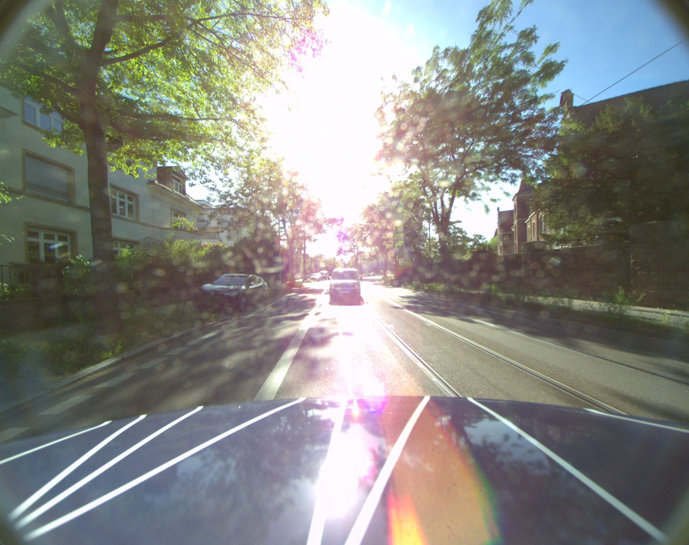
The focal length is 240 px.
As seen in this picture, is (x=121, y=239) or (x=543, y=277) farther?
(x=121, y=239)

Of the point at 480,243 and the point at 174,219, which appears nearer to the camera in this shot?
the point at 174,219

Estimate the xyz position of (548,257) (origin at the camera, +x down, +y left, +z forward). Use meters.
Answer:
(-0.86, -9.84, 11.76)

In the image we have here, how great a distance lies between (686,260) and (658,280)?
2.68 feet

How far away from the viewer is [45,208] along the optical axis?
11.2m

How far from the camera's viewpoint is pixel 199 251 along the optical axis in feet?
70.6

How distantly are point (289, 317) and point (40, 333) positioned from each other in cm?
691

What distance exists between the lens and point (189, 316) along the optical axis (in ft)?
26.6

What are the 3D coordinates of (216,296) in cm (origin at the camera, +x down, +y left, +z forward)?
(85, 508, 950)

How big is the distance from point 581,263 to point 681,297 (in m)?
3.16

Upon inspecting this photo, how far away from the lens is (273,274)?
3305cm

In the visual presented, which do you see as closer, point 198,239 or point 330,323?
point 330,323

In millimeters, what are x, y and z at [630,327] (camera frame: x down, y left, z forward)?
(1336, -7233, 6137)

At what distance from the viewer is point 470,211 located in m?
18.8

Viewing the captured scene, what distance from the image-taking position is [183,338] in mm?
6425

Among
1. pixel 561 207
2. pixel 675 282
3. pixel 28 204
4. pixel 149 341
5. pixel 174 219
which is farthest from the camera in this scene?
pixel 174 219

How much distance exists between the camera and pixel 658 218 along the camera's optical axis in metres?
11.8

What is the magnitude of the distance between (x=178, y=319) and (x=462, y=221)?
44573 mm

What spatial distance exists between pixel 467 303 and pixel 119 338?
13074 millimetres

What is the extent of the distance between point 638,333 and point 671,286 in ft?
12.5

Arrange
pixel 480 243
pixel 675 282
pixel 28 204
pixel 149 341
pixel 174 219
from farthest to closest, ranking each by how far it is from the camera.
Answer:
pixel 480 243
pixel 174 219
pixel 28 204
pixel 675 282
pixel 149 341

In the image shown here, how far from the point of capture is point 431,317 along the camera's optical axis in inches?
349

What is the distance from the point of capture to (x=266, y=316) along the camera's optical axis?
10.0 meters
